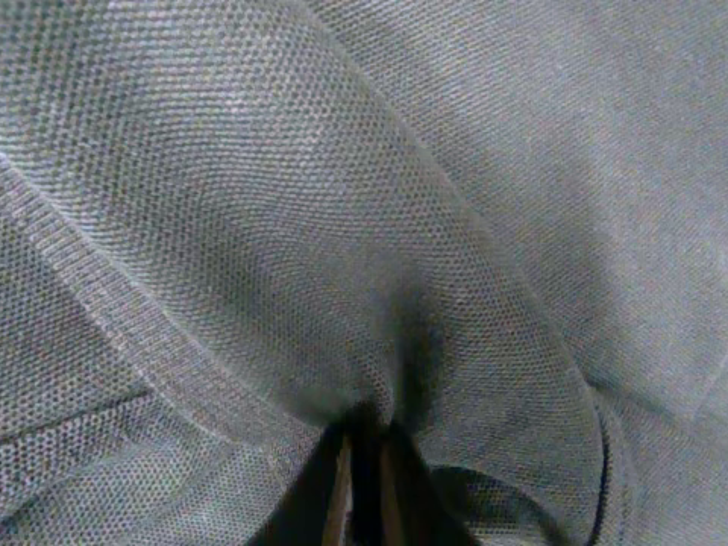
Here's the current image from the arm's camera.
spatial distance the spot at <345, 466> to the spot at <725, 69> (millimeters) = 118
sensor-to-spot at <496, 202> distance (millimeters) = 102
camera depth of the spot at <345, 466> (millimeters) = 79
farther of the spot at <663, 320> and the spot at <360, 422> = spot at <663, 320>
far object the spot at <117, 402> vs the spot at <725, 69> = spot at <725, 69>
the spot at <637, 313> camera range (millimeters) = 115
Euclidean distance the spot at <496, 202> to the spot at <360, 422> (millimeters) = 52
